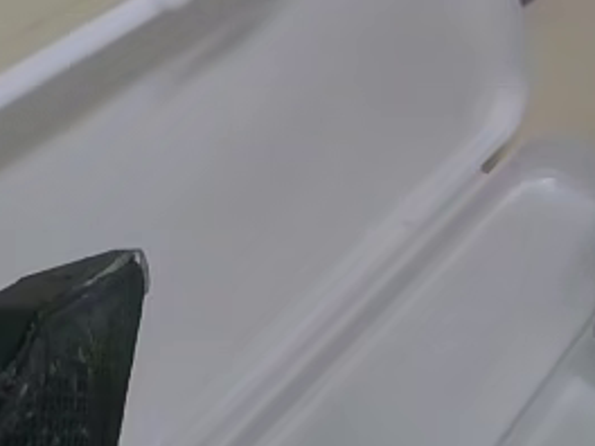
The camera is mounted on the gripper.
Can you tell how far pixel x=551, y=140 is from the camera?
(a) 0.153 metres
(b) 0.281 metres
(b)

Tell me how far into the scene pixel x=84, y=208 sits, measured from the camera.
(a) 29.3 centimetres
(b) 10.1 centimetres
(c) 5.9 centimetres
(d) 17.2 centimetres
(d)

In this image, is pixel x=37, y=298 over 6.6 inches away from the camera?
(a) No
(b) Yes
(a)

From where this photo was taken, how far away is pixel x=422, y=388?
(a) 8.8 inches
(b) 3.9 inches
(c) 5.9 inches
(a)

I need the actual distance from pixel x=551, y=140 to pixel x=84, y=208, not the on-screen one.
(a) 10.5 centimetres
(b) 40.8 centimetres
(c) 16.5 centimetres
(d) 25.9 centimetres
(c)

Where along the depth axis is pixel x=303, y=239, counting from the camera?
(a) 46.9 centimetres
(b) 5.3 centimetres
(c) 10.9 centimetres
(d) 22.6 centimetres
(d)

